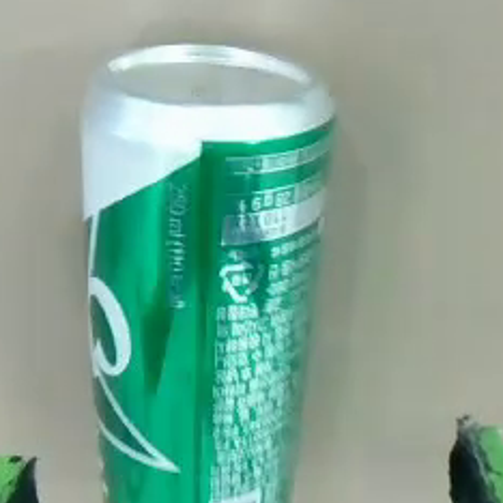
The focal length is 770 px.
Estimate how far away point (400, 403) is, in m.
0.230
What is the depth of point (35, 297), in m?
0.213
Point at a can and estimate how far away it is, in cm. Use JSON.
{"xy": [205, 136], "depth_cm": 14.1}
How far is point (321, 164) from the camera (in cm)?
15.4
